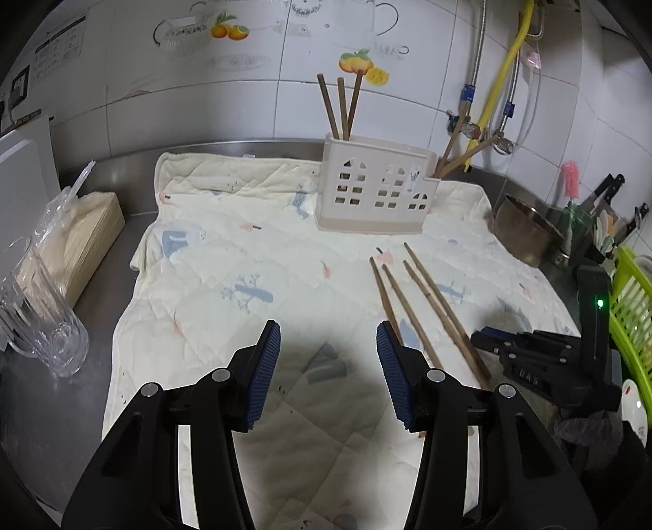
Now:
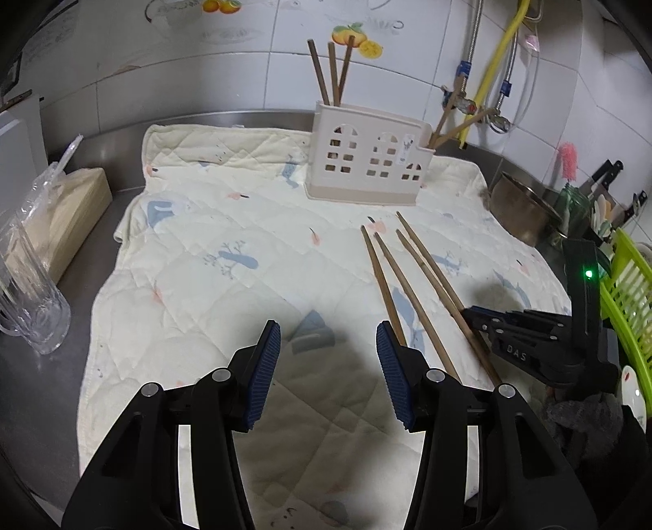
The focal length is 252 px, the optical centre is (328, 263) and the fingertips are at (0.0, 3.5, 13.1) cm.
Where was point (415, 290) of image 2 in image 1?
[421, 320]
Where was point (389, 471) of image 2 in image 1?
[395, 487]
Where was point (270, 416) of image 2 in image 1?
[288, 440]
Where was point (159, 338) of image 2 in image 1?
[181, 369]
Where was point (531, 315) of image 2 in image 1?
[540, 336]
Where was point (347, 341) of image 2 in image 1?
[357, 370]
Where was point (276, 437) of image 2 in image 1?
[293, 458]
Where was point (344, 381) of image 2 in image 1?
[354, 408]
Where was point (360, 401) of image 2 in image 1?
[370, 426]
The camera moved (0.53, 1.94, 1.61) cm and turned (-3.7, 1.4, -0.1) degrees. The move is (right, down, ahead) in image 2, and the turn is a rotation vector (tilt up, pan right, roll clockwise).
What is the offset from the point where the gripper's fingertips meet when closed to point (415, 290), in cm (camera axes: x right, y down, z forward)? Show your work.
In image 1: (421, 320)
Lens distortion: too large to triangulate
Depth by eye: about 26.0 cm
Right of the camera: about 9.5 cm
Down from the camera: about 2.9 cm
From the fingertips = (right, down, depth) - fingertips = (9.5, 2.9, 26.0) - (0.0, 3.5, 13.1) = (9.5, -0.6, 12.9) cm
Between the fingers? no
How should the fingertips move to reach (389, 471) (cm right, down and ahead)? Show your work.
In image 1: (395, 487)
Lens distortion: too large to triangulate
Depth by eye: about 12.6 cm
Right of the camera: about 4.3 cm
Down from the camera: about 14.4 cm
From the fingertips = (right, down, depth) - fingertips = (4.3, 14.4, 12.6) - (0.0, 3.5, 13.1) = (4.3, 10.9, -0.5) cm
Between the fingers? no
